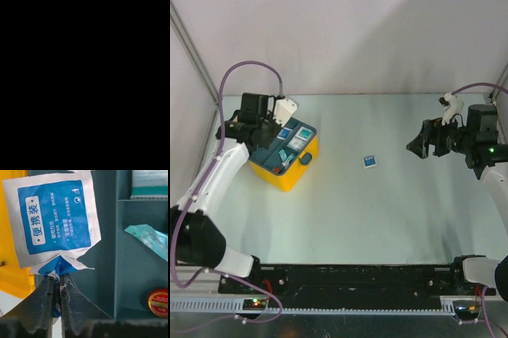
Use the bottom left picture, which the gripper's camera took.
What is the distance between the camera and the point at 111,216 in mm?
208

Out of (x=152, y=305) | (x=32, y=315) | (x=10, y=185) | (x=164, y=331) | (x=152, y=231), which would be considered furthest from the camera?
(x=152, y=305)

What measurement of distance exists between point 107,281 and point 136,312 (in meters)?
0.038

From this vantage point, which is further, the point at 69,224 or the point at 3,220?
the point at 3,220

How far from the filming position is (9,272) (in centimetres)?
28.7

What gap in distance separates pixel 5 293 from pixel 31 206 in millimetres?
335

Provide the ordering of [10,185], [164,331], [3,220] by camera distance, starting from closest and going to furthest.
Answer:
[164,331]
[10,185]
[3,220]

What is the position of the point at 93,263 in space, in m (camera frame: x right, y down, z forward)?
(0.008, 0.008, 0.225)

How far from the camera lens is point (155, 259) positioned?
20.9 centimetres

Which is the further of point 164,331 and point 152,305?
point 152,305

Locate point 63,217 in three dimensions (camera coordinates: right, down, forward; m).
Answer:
(-0.012, -0.020, 0.129)

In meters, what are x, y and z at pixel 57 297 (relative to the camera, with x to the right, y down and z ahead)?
(-0.012, 0.019, 0.107)

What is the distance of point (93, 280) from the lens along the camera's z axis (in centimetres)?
23.1

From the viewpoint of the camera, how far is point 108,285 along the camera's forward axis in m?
0.223

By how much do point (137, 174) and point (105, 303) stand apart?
0.117 metres

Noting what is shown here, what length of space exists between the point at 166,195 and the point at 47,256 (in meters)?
0.109

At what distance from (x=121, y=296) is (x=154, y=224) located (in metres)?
0.070

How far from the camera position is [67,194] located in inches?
4.97

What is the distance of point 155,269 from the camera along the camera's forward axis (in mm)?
212

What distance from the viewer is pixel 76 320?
76 mm

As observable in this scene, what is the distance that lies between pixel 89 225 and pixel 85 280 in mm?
109

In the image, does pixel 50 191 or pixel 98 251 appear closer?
pixel 50 191

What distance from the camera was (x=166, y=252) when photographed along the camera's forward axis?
0.195 meters
